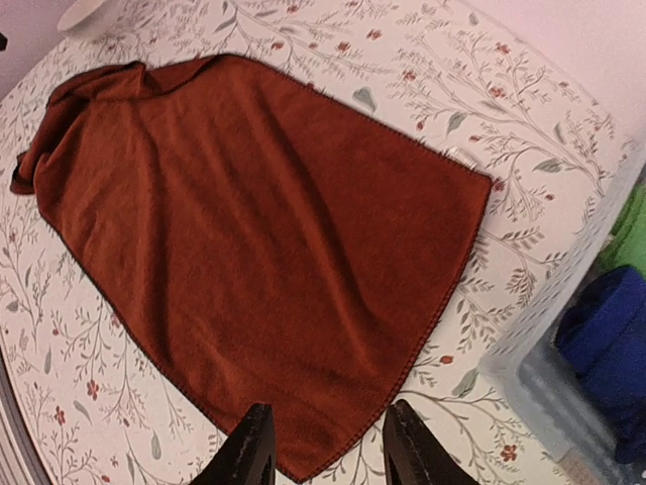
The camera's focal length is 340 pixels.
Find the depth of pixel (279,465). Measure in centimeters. 21.1 centimeters
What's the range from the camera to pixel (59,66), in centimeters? 42.1 centimeters
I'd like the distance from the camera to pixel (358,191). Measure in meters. 0.272 meters
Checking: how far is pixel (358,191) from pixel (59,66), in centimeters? 57.7 centimeters
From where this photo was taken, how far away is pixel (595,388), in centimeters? 17.4 centimeters
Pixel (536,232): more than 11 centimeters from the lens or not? Yes
